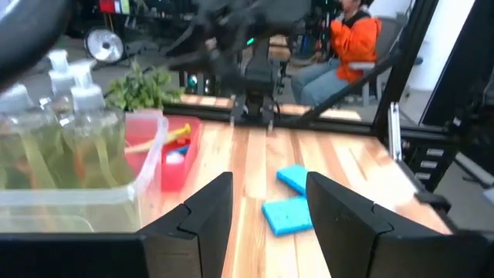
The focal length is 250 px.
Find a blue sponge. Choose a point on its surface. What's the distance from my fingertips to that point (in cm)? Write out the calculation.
Where the fingertips would meet: pixel (271, 185), depth ≈ 11.0 cm
Blue sponge: pixel (287, 215), depth ≈ 41.1 cm
Ahead = object depth - fingertip depth = 41.1 - 11.0 = 30.1 cm
Right of the fingertips ≈ 5.4 cm
Down from the fingertips ≈ 10.2 cm
Total distance = √(ahead² + right² + down²) = √(30.1² + 5.4² + 10.2²) = 32.2 cm
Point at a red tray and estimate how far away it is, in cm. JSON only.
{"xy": [174, 172], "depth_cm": 43.9}
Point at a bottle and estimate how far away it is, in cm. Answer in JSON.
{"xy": [95, 124], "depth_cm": 24.8}
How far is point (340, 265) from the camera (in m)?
0.077
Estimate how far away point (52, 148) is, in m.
0.261
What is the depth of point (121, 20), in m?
3.403
